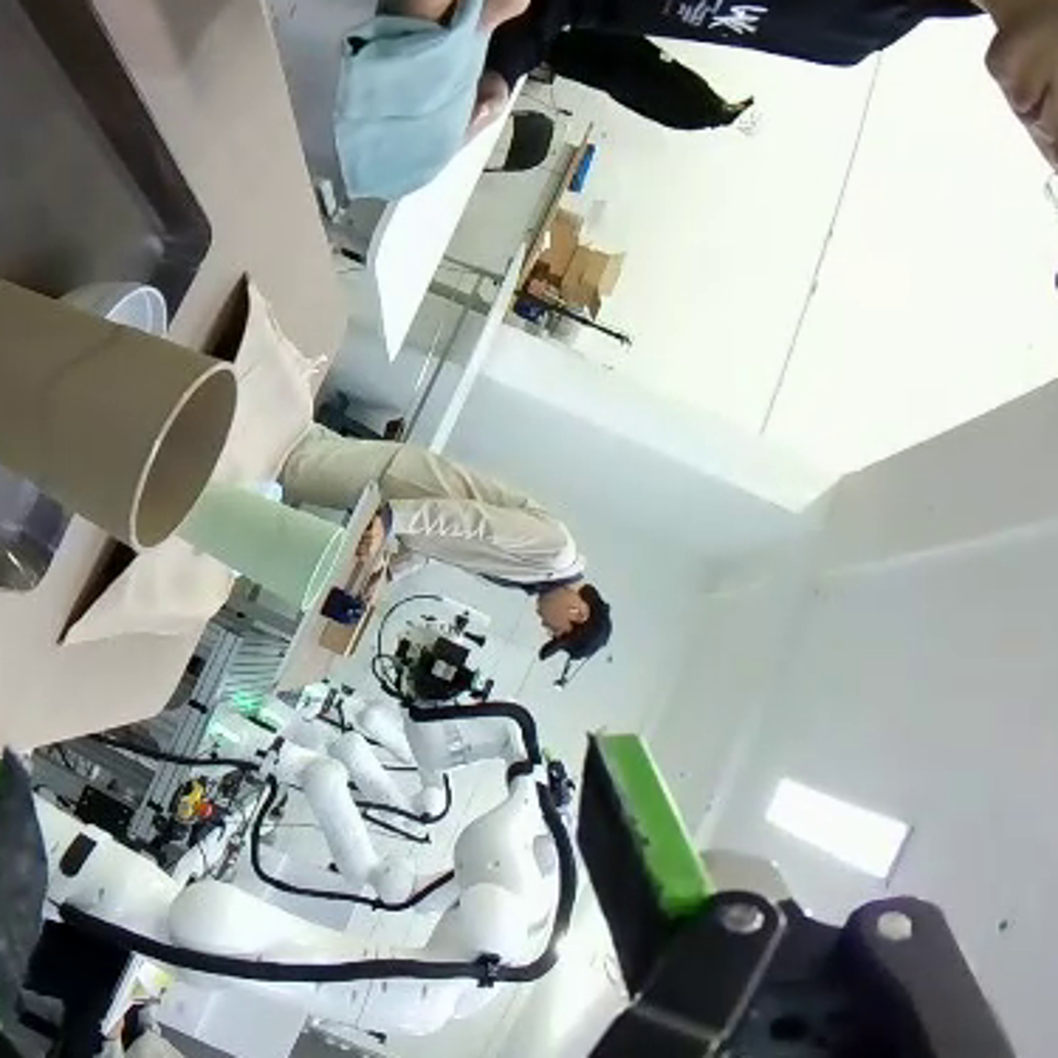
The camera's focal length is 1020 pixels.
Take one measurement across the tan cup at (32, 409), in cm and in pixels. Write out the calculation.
Real span ≈ 7.0 cm
Edges: (9, 464), (76, 309)
Apparent span = √((76 - 9)² + (464 - 309)²) = 169 px
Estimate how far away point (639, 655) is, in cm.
523.9
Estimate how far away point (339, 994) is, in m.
1.080
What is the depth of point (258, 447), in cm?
115.3
